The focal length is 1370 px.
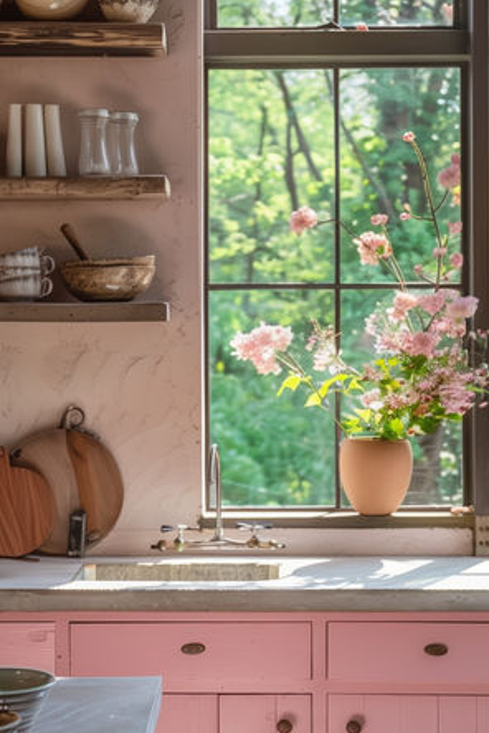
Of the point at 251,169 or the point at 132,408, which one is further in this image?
the point at 251,169

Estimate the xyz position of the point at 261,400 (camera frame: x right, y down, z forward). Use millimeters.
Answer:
(87, 168, 6810)

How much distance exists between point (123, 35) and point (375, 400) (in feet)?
4.23

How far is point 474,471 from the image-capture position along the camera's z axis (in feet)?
13.6

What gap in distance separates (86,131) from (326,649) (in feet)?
5.39

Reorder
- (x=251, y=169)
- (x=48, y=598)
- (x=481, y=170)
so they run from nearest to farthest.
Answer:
(x=48, y=598) < (x=481, y=170) < (x=251, y=169)

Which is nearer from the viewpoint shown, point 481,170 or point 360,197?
point 481,170

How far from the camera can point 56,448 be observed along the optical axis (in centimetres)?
412

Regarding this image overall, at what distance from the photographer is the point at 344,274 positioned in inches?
261

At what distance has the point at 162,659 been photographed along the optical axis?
353 cm

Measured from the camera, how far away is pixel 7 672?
2224 millimetres

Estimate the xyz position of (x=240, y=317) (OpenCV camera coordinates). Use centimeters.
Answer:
(-2, -25, 695)

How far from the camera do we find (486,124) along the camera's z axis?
4.15 metres

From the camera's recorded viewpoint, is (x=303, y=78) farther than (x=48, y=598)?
Yes

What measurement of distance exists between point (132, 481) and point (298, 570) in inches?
24.5

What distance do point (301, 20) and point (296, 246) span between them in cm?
200

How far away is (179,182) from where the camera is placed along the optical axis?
4146 mm

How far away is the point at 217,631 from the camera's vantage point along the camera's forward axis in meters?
3.53

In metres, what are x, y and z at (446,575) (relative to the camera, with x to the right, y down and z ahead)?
(0.55, 0.57, 3.69)

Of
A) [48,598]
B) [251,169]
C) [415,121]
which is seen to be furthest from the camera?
[251,169]

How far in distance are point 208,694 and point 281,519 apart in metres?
0.78

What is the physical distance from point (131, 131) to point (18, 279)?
549 millimetres

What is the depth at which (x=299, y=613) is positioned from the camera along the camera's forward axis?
3522 millimetres
